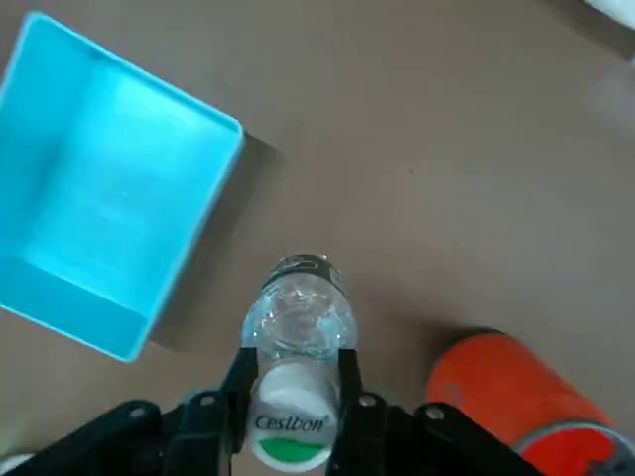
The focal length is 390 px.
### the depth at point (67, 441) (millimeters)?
About 91 millimeters.

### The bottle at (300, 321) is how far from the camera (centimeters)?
About 15.8 centimeters.

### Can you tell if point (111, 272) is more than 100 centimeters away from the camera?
No.

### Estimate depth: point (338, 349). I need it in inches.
About 5.6 inches.

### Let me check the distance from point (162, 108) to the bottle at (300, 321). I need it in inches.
About 17.8 inches.

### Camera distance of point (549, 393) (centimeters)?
About 42.7 centimeters.

